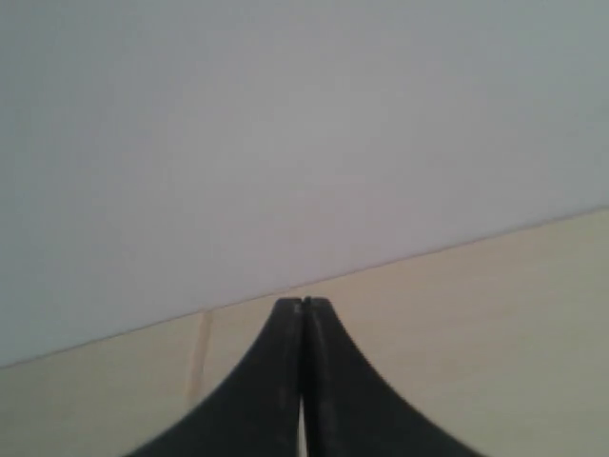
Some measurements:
measured depth of the pale table located at <495, 315> (centimeters): 45.8
depth gap the spot at pixel <474, 215> vs the spot at pixel <553, 405> (centimeters): 12.2
depth at the grey wall located at <286, 143> (centimeters): 44.3
distance camera to the spot at pixel <343, 411> (centimeters): 7.0
depth at the spot at pixel <179, 339> (centimeters): 61.6
measured depth of the spot at pixel <547, 157> (centimeters): 44.6
